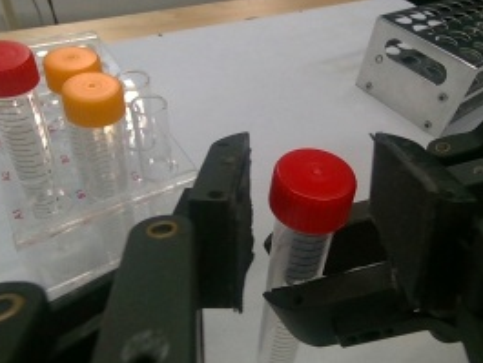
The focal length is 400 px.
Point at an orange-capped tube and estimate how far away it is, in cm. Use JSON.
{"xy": [68, 61], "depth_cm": 15.1}
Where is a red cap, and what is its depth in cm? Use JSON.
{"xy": [312, 179], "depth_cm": 9.6}
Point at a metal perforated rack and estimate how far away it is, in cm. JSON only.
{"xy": [454, 48], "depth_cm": 32.8}
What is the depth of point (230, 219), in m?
0.078
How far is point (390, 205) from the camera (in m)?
0.092
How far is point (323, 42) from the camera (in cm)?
46.6
